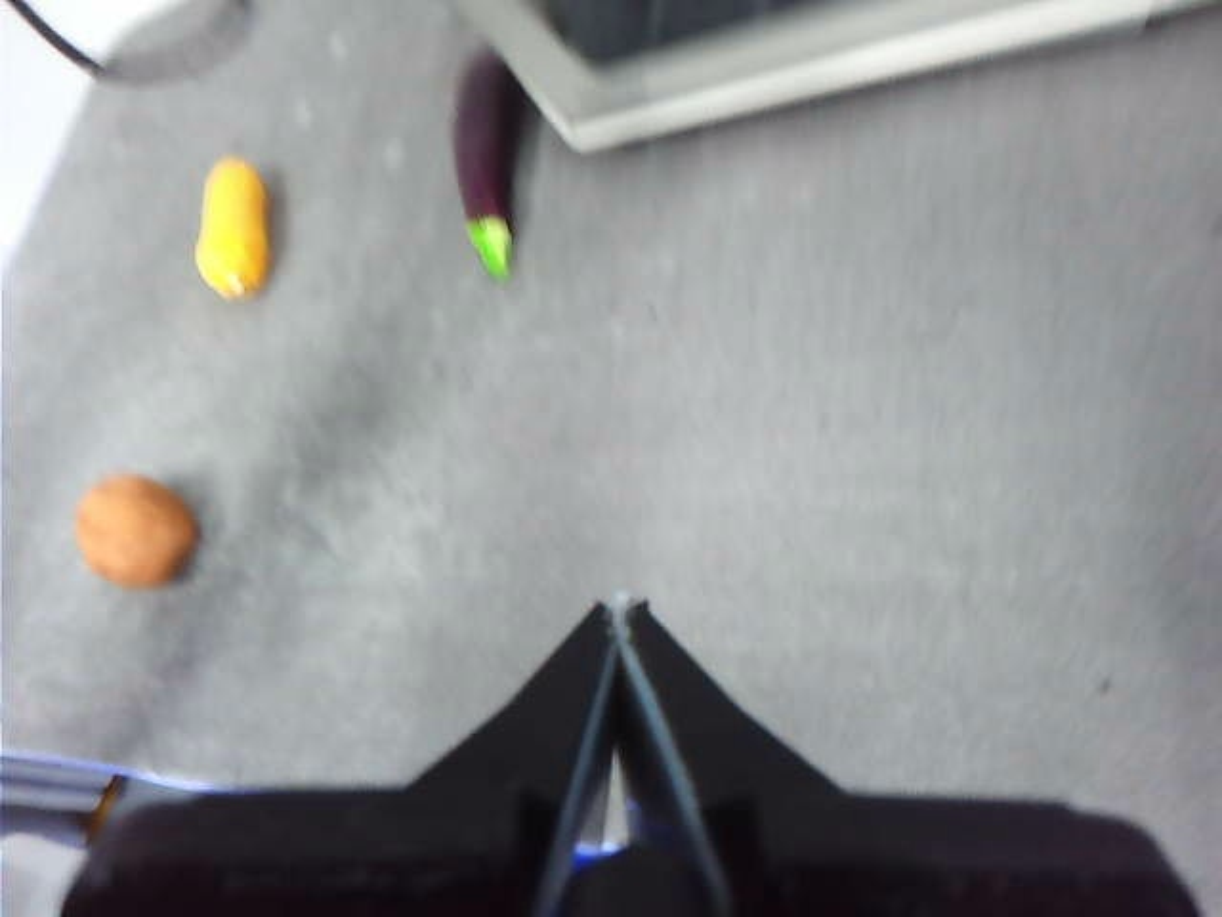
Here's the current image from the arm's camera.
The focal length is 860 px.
Give your best guess for how wide the potato located at [136, 528] is.
A: 40 millimetres B: 74 millimetres C: 22 millimetres D: 12 millimetres
Answer:
B
nearer the camera? the potato located at [136, 528] or the grey table located at [860, 383]
A: the grey table B: the potato
Answer:
A
